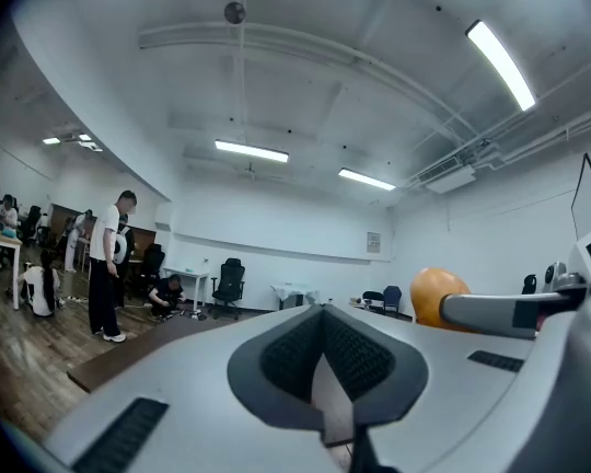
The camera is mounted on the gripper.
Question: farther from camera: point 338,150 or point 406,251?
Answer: point 406,251

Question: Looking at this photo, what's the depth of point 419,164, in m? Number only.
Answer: 2.93

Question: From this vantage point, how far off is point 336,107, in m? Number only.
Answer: 2.15

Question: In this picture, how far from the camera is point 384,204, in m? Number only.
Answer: 4.57

